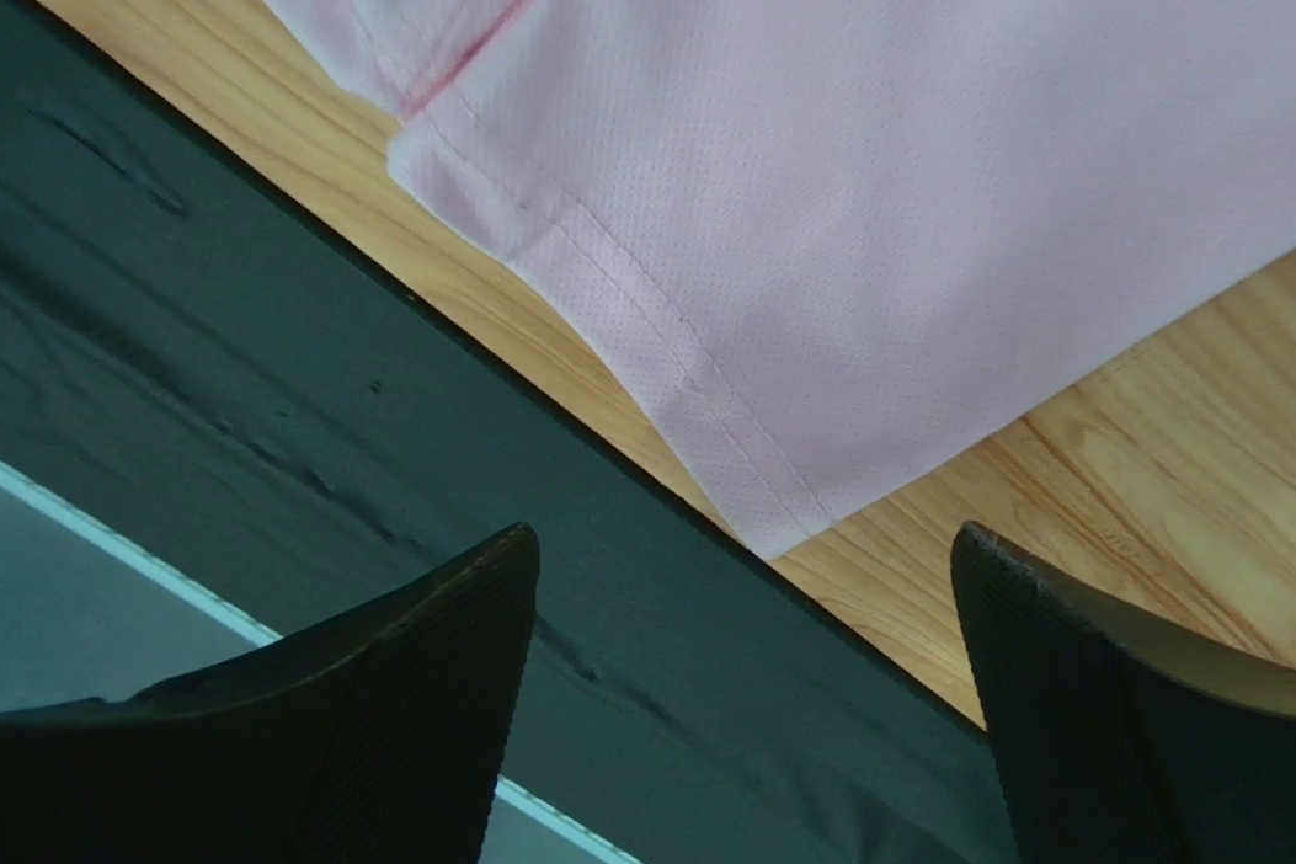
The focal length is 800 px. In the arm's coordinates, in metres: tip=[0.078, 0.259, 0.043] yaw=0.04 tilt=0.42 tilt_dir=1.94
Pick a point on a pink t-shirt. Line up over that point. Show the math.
Pink t-shirt: at (864, 207)
Where the gripper would land: (771, 452)
Gap right in the image ≈ 0.017 m
Gap up in the image ≈ 0.054 m
Image right, in the arm's axes = (cos(yaw), sin(yaw)) = (cos(0.04), sin(0.04)) = (0.999, 0.040)
Image up, in the arm's axes = (-sin(yaw), cos(yaw)) = (-0.040, 0.999)
Move = gap right × image right + gap up × image up = 0.017 × (0.999, 0.040) + 0.054 × (-0.040, 0.999) = (0.015, 0.055) m
Goal = tip + move = (0.078, 0.259) + (0.015, 0.055) = (0.093, 0.314) m
Distance to move = √(0.015² + 0.055²) = 0.057 m
Lined up before moving (within 0.02 m)? 0.057 ≥ 0.02, so no
